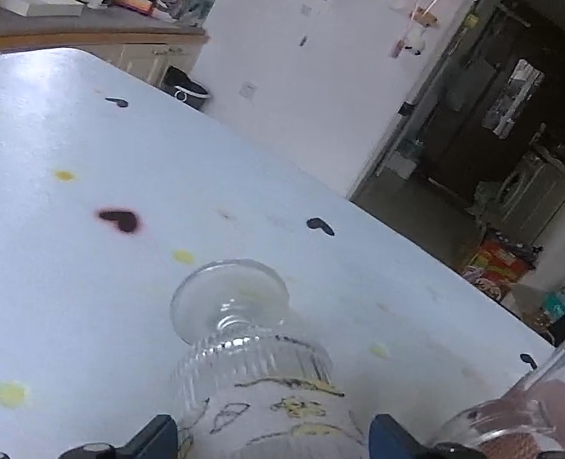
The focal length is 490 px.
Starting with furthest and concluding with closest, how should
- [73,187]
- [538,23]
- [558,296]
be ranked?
[538,23]
[558,296]
[73,187]

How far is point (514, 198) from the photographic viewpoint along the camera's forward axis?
11.147 ft

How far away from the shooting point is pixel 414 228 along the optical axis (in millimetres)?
2979

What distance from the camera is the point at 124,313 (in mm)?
248

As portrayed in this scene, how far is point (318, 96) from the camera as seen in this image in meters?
2.406

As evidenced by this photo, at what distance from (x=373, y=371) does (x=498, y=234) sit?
2.427 meters

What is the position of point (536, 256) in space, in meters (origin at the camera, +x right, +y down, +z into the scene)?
(1.348, 0.097, 2.329)

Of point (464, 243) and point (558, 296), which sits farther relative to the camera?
point (464, 243)

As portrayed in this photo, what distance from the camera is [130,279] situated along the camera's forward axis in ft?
0.895

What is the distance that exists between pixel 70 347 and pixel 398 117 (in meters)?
2.318

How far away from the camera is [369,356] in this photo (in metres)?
0.320

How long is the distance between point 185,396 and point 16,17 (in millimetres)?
1698

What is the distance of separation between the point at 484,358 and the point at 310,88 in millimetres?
2171

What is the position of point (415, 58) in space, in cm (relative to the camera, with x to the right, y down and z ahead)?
(63.2, -84.6, 218.8)

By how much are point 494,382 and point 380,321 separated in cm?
12.2

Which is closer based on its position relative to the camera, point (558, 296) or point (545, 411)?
point (545, 411)

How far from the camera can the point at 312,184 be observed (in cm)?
54.0

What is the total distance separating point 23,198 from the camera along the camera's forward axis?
28.7 centimetres

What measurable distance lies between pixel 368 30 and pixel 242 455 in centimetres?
238.6

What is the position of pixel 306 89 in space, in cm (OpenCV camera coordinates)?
(12.1, -71.9, 241.7)

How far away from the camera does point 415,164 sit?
4.127 metres

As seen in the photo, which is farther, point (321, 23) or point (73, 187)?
point (321, 23)

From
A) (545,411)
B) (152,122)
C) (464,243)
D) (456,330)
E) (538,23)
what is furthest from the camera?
(538,23)
